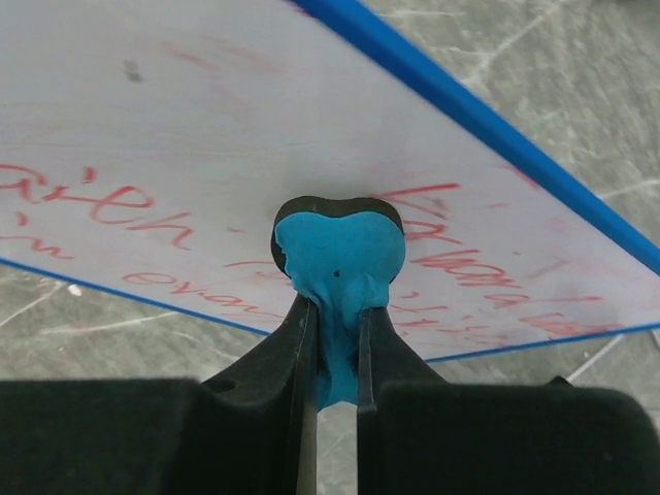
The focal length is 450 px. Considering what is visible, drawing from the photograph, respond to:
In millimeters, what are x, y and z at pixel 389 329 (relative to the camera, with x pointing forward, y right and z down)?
(108, 15, 20)

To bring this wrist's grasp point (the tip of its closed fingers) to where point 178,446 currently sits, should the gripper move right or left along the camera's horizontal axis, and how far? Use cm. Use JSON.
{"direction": "left", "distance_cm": 1.8}

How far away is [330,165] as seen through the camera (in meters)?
0.125

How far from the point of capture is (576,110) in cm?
33.9

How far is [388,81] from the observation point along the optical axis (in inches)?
3.98

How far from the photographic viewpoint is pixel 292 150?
0.406 ft

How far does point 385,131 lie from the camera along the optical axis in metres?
0.111

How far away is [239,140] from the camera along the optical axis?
0.409 feet

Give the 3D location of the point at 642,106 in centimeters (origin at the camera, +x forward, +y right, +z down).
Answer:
(35.0, 26.0, -11.7)

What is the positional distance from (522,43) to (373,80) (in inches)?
11.21

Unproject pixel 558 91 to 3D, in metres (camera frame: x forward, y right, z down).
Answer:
(0.334, 0.178, -0.122)

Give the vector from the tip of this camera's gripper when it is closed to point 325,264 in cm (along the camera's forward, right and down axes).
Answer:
(-2.4, -0.7, -1.3)

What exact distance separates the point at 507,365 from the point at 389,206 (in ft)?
0.905

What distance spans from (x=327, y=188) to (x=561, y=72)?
29.4cm

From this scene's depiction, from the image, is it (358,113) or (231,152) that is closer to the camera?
(358,113)

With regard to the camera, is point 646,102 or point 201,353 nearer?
point 201,353

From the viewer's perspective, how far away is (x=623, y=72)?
343mm

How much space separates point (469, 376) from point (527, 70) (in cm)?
24.0

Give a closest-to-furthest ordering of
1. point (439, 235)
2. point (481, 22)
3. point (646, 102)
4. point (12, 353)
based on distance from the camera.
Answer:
point (439, 235) → point (12, 353) → point (481, 22) → point (646, 102)

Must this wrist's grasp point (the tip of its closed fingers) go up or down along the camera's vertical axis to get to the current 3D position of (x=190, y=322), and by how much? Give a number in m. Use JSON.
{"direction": "down", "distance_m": 0.031}

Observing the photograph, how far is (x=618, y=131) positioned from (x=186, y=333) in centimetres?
36.7

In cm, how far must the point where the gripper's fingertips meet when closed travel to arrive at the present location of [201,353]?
18.8

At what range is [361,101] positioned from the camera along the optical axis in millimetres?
106

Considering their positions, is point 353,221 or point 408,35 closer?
point 353,221

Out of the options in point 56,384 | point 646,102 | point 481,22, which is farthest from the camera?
point 646,102

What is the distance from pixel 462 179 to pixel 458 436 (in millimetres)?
98

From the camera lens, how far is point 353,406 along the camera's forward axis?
0.332 m
